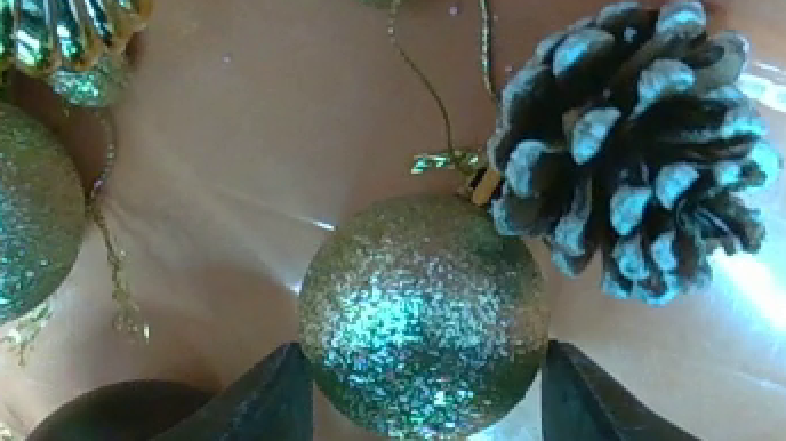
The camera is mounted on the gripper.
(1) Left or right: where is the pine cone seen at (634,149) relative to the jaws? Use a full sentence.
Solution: For alignment with the pine cone seen at (634,149), the direction of travel is right.
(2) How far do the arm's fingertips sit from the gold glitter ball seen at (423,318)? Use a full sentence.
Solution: The distance from the fingertips to the gold glitter ball seen at (423,318) is 2.0 centimeters.
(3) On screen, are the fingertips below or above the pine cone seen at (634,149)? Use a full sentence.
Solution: The fingertips appear below the pine cone seen at (634,149) in the image.
